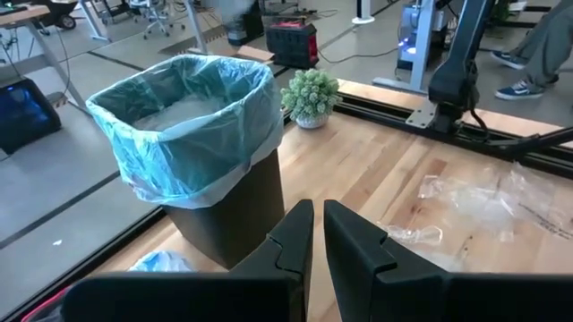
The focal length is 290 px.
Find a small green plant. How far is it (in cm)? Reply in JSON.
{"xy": [311, 97], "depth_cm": 68.4}
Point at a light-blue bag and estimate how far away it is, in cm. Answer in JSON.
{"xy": [175, 106], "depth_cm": 46.8}
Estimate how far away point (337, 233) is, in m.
0.081
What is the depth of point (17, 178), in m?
2.145
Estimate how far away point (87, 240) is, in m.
1.584
